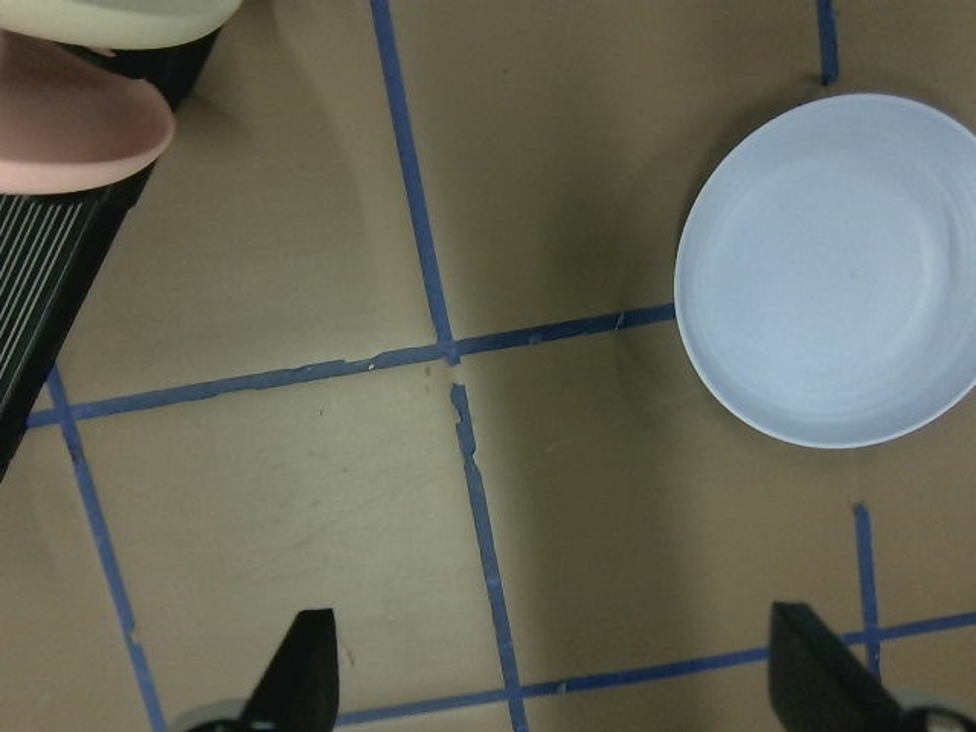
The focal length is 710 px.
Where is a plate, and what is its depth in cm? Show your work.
Position in the image: (825, 275)
Endpoints: (825, 99), (825, 447)
Span in pixels = 447 - 99 = 348 px
Physical span ≈ 19.5 cm
Distance = focal length * physical span / span in pixels = 710 * 19.5 / 348 = 39.8 cm
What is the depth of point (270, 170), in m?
0.406
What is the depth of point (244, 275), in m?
0.417
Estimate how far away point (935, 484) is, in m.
0.447
